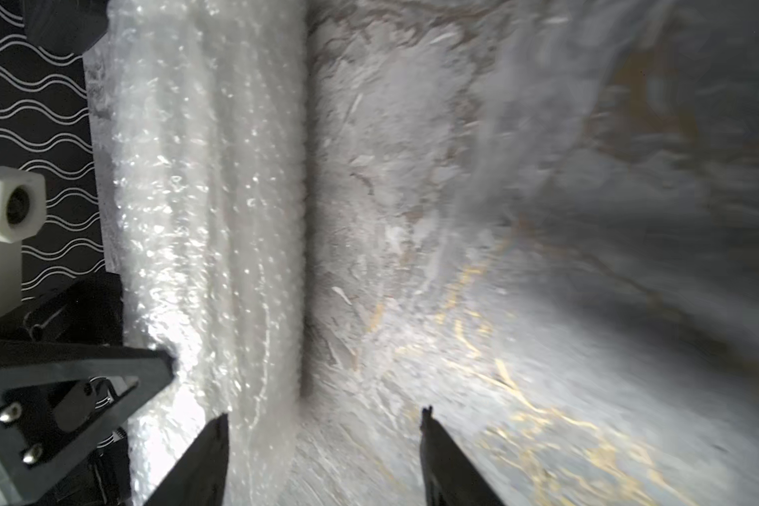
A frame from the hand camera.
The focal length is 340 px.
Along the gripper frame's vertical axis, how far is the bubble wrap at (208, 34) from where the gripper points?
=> The TCP, moving up or down in the gripper's own frame to center on the bubble wrap at (208, 34), needs to go 4.0 in up.
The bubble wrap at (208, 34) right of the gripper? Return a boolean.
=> false
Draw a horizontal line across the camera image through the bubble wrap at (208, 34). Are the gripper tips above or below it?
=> In the camera image, the gripper tips are below the bubble wrap at (208, 34).
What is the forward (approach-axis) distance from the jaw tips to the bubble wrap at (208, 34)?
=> The along-axis distance from the fingertips to the bubble wrap at (208, 34) works out to 3.9 in.
